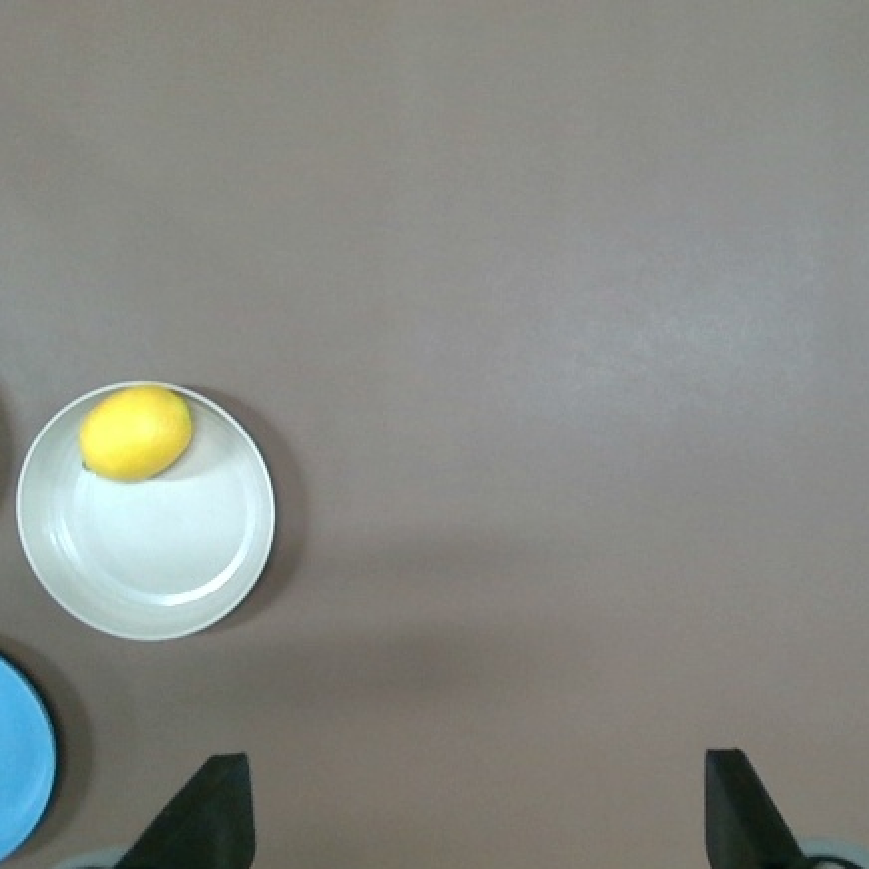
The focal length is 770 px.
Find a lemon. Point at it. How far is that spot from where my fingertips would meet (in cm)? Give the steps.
Where the fingertips would meet: at (480, 762), depth ≈ 16.4 cm
Lemon: at (138, 429), depth ≈ 55.2 cm
Ahead = object depth - fingertip depth = 55.2 - 16.4 = 38.8 cm
Right of the fingertips ≈ -27.1 cm
Down from the fingertips ≈ -9.7 cm
Distance = √(ahead² + right² + down²) = √(38.8² + (-27.1)² + (-9.7)²) = 48.3 cm
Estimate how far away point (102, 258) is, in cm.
59.9
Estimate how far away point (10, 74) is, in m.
0.590
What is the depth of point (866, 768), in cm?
62.1
